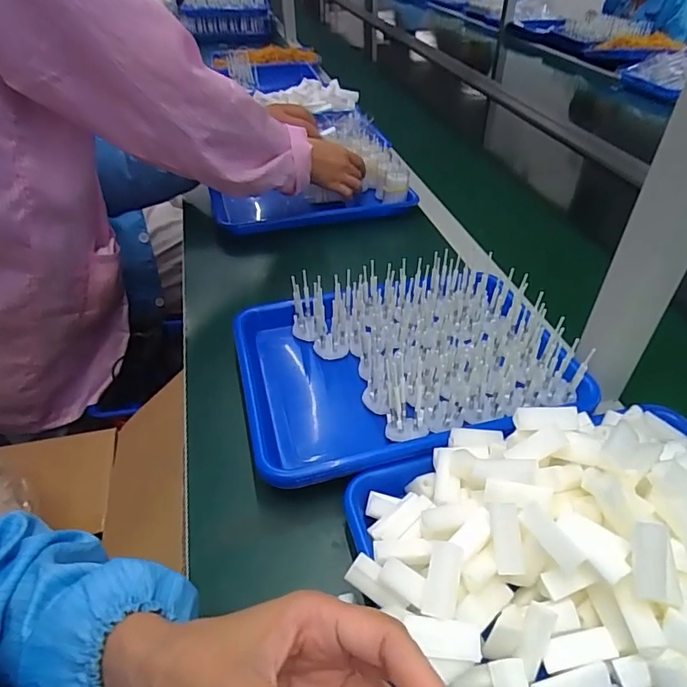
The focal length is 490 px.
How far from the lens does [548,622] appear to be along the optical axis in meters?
0.295

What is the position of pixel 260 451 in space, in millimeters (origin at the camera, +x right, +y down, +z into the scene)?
(-70, 94, 418)

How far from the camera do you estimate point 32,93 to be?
540 millimetres

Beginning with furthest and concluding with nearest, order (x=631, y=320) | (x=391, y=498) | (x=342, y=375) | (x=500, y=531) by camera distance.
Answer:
1. (x=342, y=375)
2. (x=631, y=320)
3. (x=391, y=498)
4. (x=500, y=531)

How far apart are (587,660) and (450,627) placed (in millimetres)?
94

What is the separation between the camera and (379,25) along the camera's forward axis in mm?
2354

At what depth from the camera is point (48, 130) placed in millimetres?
614

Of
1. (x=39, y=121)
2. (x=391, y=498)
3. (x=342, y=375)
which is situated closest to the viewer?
(x=391, y=498)

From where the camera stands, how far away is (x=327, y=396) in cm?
50.9

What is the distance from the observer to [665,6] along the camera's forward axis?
1.972 metres

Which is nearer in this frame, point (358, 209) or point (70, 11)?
point (70, 11)

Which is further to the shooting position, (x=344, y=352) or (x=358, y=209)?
(x=358, y=209)

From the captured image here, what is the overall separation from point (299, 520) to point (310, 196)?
23.23 inches

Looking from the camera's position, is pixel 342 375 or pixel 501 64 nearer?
pixel 342 375

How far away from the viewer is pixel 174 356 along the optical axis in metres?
0.884

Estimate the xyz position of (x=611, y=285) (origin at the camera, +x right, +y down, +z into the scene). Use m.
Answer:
(0.247, -0.052, 0.445)

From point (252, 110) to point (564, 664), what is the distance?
2.102 feet

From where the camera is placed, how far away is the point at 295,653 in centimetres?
21.6

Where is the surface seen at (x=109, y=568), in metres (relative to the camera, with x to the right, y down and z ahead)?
(-0.131, 0.128, 0.274)

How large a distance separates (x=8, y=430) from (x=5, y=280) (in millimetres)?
301

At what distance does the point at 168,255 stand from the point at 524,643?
1.028 m

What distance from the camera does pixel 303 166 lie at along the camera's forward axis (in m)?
0.722

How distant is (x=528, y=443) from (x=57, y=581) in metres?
0.323
